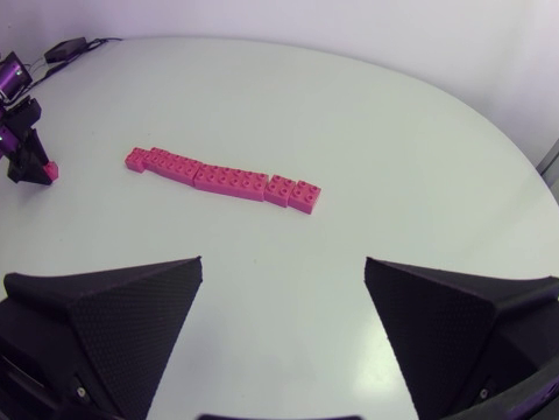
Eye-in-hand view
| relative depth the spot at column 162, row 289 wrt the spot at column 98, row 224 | -9 inches. |
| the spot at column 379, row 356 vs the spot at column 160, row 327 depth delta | 6 inches. |
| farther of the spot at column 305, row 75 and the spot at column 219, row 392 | The spot at column 305, row 75. |
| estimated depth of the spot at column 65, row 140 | 16 inches. |
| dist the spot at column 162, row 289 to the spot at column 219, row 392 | 8 inches. |
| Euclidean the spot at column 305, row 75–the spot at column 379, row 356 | 22 inches. |
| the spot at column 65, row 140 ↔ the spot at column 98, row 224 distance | 11 inches. |
